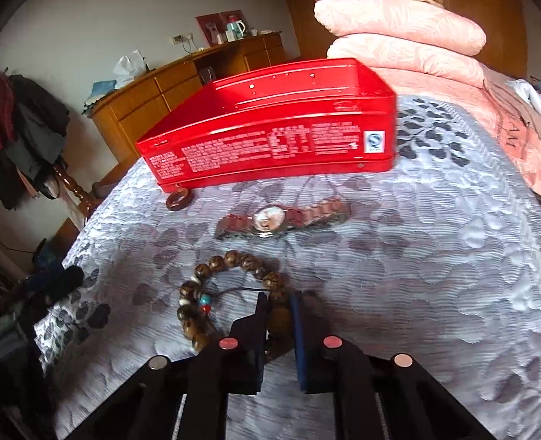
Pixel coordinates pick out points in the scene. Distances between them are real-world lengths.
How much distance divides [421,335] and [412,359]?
46 millimetres

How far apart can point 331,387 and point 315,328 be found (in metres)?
0.03

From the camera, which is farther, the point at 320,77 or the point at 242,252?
the point at 320,77

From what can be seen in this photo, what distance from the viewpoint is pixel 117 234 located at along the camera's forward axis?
222 millimetres

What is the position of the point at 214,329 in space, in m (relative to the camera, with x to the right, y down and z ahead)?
(-0.033, 0.064, 0.123)

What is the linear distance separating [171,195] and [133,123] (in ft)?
4.81

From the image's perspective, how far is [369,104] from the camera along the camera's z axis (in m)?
0.14

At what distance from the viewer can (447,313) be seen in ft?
0.30

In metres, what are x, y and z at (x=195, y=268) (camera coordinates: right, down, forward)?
(-0.052, 0.033, 0.151)

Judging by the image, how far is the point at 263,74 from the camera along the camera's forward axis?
33.2 centimetres

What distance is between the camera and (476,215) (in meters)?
0.13

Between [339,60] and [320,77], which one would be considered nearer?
[339,60]

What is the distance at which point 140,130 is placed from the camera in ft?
4.34

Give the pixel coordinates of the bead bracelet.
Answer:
(219,280)

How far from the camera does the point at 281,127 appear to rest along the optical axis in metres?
0.17

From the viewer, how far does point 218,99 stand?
14.31 inches

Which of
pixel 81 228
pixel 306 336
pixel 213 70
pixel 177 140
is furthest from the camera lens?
pixel 213 70

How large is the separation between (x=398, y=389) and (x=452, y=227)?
5.04 inches
